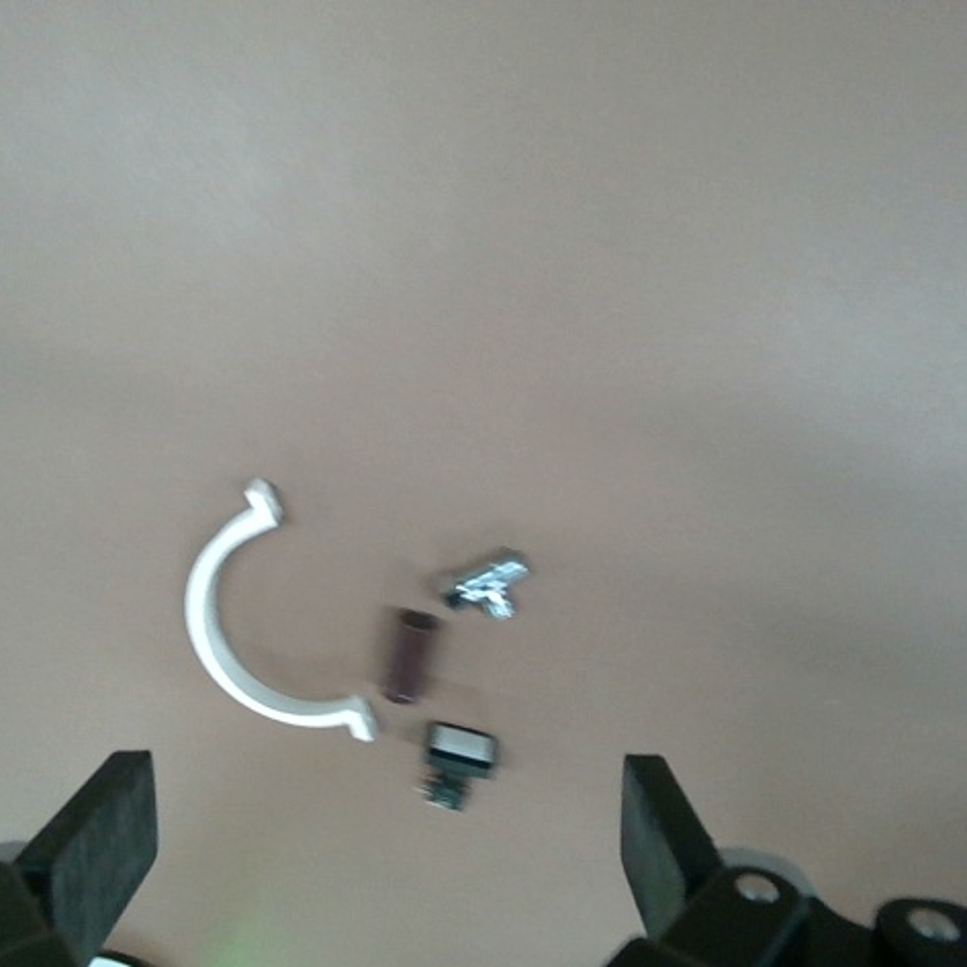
Camera view: the white curved plastic clip left or right of the gripper?
A: right B: left
Answer: B
In gripper-forward terms, how far away is the short brown cylinder from the tips?
A: 4.5 inches B: 14.8 inches C: 26.9 inches D: 8.1 inches
Answer: B
Is the white curved plastic clip beyond where the jaws end up after a 10 inches advance along their pointing direction?
A: No B: Yes
Answer: B
